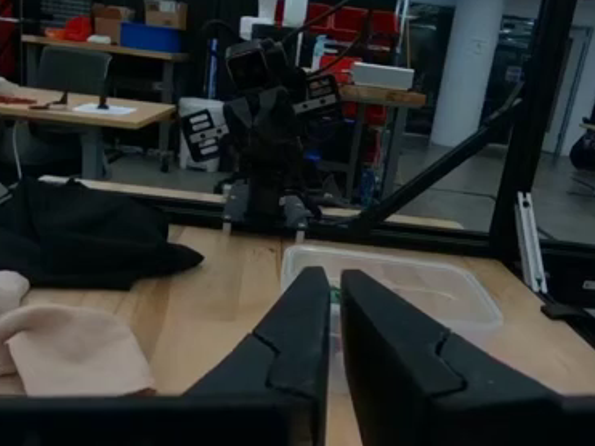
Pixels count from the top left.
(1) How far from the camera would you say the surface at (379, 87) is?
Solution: From the viewpoint of this photo, the surface at (379, 87) is 2693mm away.
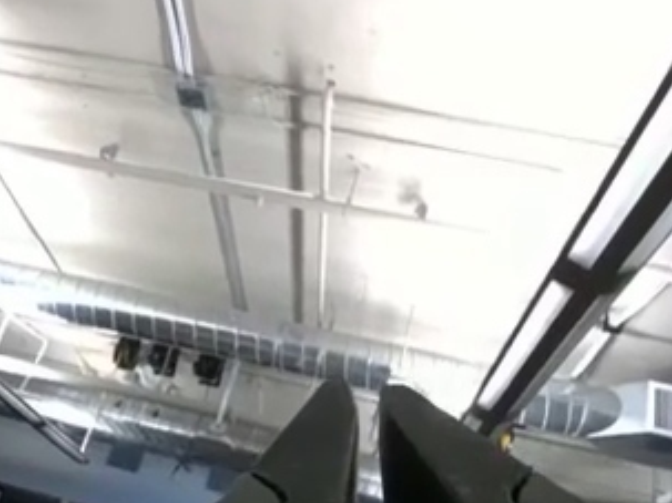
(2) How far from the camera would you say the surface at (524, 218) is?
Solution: From the viewpoint of this photo, the surface at (524, 218) is 3011mm away.
